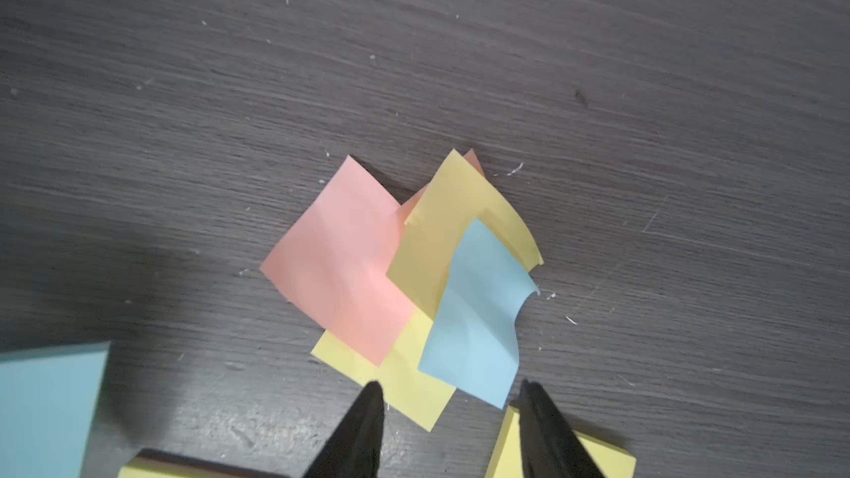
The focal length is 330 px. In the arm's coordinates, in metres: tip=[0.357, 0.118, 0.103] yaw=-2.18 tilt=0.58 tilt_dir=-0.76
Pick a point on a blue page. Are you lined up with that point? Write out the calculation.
Blue page: at (471, 352)
Going straight down, the gripper lands at: (447, 342)
Gap right in the picture ≈ 0.011 m
Gap up in the picture ≈ -0.006 m
Picture right, in the arm's axes = (cos(yaw), sin(yaw)) = (cos(-2.18), sin(-2.18)) = (-0.572, -0.820)
Picture up, in the arm's axes = (-sin(yaw), cos(yaw)) = (0.820, -0.572)
Move = gap right × picture right + gap up × picture up = 0.011 × (-0.572, -0.820) + (-0.006) × (0.820, -0.572) = (-0.011, -0.006) m
Target = tip + move = (0.357, 0.118) + (-0.011, -0.006) = (0.346, 0.112) m
Distance to move = √((-0.011)² + (-0.006)²) = 0.013 m
Lined up (within 0.02 m)? 0.013 < 0.02, so yes
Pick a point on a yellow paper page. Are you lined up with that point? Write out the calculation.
Yellow paper page: at (461, 197)
Going straight down, the gripper lands at: (447, 342)
Gap right in the picture ≈ 0.007 m
Gap up in the picture ≈ 0.063 m
Picture right, in the arm's axes = (cos(yaw), sin(yaw)) = (cos(-2.18), sin(-2.18)) = (-0.572, -0.820)
Picture up, in the arm's axes = (-sin(yaw), cos(yaw)) = (0.820, -0.572)
Move = gap right × picture right + gap up × picture up = 0.007 × (-0.572, -0.820) + 0.063 × (0.820, -0.572) = (0.048, -0.042) m
Target = tip + move = (0.357, 0.118) + (0.048, -0.042) = (0.405, 0.076) m
Distance to move = √(0.048² + (-0.042)²) = 0.064 m
Lined up (within 0.02 m)? 0.064 ≥ 0.02, so no
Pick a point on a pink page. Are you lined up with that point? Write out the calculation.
Pink page: at (325, 265)
Going straight down, the gripper lands at: (447, 342)
Gap right in the picture ≈ -0.061 m
Gap up in the picture ≈ 0.030 m
Picture right, in the arm's axes = (cos(yaw), sin(yaw)) = (cos(-2.18), sin(-2.18)) = (-0.572, -0.820)
Picture up, in the arm's axes = (-sin(yaw), cos(yaw)) = (0.820, -0.572)
Move = gap right × picture right + gap up × picture up = -0.061 × (-0.572, -0.820) + 0.030 × (0.820, -0.572) = (0.059, 0.033) m
Target = tip + move = (0.357, 0.118) + (0.059, 0.033) = (0.416, 0.151) m
Distance to move = √(0.059² + 0.033²) = 0.068 m
Lined up (within 0.02 m)? 0.068 ≥ 0.02, so no
